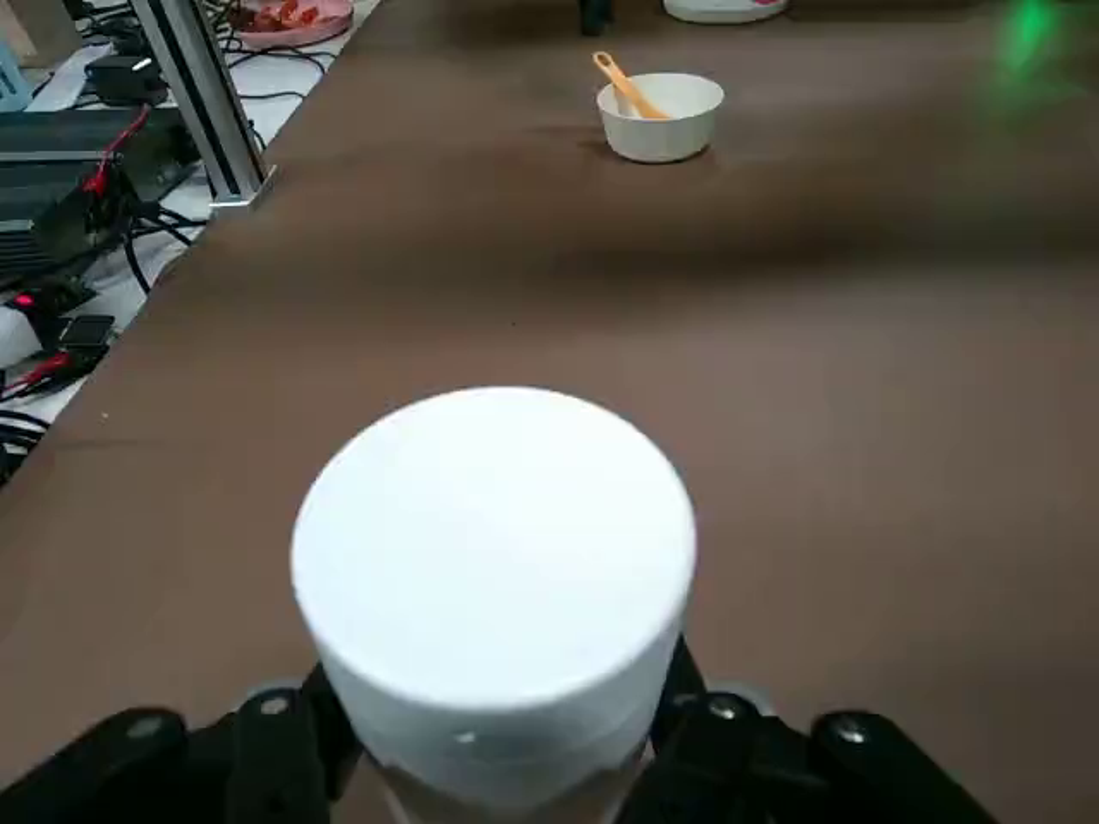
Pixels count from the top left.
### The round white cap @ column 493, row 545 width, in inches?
2.1 in

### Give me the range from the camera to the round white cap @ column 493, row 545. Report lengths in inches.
3.6 in

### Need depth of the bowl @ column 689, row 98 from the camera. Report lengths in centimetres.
65.5 cm

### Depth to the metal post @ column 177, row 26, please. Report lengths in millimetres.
534 mm

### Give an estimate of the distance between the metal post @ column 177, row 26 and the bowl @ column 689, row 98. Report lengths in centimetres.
45.4 cm

